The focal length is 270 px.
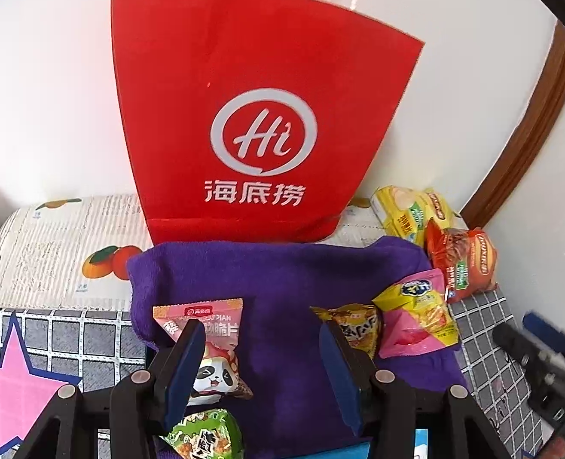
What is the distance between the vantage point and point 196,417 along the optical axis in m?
0.130

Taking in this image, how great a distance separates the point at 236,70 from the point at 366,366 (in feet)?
0.599

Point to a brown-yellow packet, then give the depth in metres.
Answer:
(353, 325), 0.226 metres

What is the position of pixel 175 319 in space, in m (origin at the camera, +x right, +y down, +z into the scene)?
(-0.085, 0.071, 0.190)

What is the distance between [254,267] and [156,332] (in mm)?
122

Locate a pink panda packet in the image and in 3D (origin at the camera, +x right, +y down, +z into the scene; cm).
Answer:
(220, 347), at (-4.9, 9.3, 19.2)

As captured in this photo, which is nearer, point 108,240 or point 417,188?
point 108,240

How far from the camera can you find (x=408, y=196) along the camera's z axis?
14.85 inches

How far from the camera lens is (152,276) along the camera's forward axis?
22.7cm

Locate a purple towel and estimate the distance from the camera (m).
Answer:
(280, 278), 0.286 m

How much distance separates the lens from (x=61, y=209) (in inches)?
11.33

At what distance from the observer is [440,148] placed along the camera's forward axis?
40.9 centimetres

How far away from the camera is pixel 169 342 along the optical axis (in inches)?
7.63

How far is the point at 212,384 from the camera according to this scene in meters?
0.168

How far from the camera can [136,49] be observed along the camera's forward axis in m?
0.123

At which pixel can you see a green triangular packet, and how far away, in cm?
[211,445], 11.5 cm

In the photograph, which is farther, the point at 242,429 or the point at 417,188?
the point at 417,188

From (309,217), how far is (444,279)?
20.7 centimetres

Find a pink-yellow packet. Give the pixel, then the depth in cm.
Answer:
(422, 312), 24.3 cm

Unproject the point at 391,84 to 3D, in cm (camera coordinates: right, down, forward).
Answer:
(9.0, -11.9, 17.9)

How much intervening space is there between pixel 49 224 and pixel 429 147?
622 millimetres

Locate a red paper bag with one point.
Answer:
(263, 114)

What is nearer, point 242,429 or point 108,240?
point 242,429
